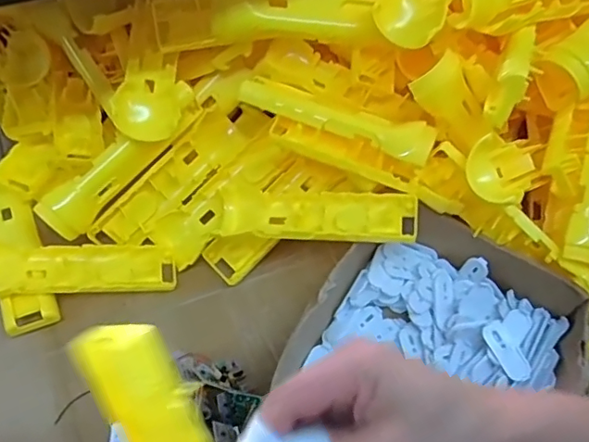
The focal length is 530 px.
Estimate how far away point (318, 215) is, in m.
0.43
